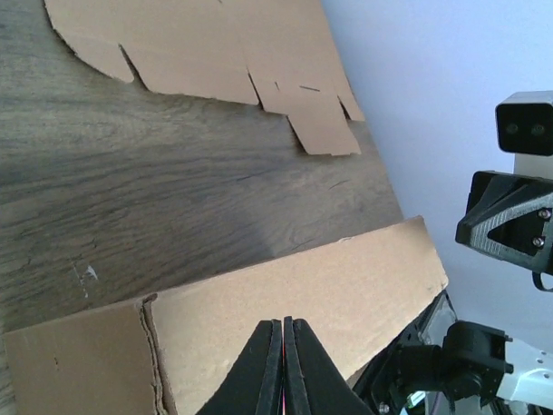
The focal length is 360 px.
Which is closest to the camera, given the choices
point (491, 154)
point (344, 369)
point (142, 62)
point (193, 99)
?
point (344, 369)

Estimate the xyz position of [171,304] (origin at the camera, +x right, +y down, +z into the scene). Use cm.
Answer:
(-3.3, 3.1, 11.2)

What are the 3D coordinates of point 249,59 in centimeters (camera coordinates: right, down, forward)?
(-3.8, -20.8, 50.0)

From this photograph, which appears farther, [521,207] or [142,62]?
[142,62]

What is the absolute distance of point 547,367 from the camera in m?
0.417

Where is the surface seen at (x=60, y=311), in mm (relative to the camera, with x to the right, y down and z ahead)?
(-152, 73, 249)

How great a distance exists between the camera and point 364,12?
735 mm

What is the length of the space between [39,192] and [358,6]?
71.8 cm

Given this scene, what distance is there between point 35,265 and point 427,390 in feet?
1.664

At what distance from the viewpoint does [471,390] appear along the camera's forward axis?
17.12 inches

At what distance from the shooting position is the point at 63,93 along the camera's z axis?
297 mm

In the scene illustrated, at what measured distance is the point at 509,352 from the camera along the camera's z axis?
43.8cm

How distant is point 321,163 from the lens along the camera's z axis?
562 mm

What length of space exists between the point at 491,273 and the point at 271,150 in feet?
1.823

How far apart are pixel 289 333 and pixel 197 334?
4.7cm

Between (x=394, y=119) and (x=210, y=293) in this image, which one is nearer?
(x=210, y=293)

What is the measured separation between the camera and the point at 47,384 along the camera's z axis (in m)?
0.172

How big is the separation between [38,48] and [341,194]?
430 millimetres

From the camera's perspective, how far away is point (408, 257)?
247 mm

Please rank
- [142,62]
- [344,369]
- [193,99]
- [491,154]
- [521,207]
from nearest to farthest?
1. [344,369]
2. [521,207]
3. [142,62]
4. [193,99]
5. [491,154]

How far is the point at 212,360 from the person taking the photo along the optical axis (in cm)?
11.6

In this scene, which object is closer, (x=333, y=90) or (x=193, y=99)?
(x=193, y=99)

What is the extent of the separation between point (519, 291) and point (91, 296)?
30.25 inches
